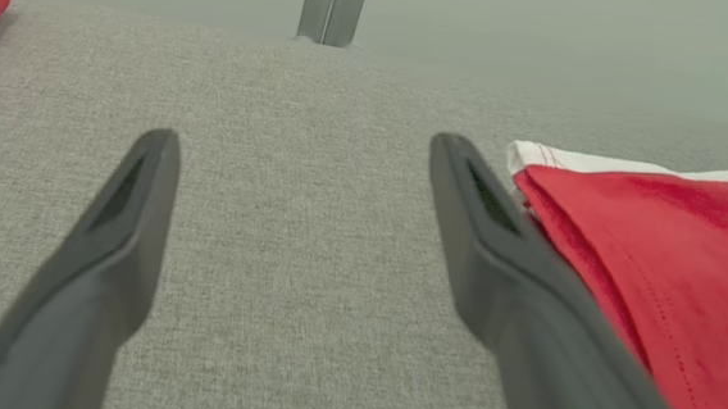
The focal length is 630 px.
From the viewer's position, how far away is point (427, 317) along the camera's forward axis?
10.39 inches

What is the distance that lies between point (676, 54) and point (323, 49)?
61.0 cm

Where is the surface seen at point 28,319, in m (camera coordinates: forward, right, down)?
(0.067, -0.037, 0.013)

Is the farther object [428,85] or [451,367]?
[428,85]

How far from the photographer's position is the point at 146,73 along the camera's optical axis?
34.9 centimetres

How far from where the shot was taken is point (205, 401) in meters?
0.210

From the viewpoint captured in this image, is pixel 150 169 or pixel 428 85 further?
pixel 428 85

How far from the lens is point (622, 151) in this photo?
43.6 centimetres

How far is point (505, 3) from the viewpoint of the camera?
780mm

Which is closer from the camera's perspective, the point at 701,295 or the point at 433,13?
the point at 701,295

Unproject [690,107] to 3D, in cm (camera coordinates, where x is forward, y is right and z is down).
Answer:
(91.4, 45.0, -13.8)

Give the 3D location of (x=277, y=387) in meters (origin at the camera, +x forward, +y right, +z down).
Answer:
(0.222, -0.030, 0.062)

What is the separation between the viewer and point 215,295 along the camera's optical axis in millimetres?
241

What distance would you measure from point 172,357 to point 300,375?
45mm

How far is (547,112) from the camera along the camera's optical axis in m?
0.462

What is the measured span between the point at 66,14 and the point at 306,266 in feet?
0.874

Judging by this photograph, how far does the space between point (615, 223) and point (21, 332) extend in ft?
0.776

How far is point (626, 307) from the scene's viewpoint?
231mm

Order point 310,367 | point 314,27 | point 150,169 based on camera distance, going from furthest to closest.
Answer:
point 314,27 > point 310,367 > point 150,169

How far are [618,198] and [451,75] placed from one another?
0.680 ft

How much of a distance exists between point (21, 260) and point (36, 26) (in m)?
0.209

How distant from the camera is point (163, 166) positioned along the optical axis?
0.093 metres

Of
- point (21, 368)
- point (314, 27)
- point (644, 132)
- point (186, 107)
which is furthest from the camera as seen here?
point (314, 27)
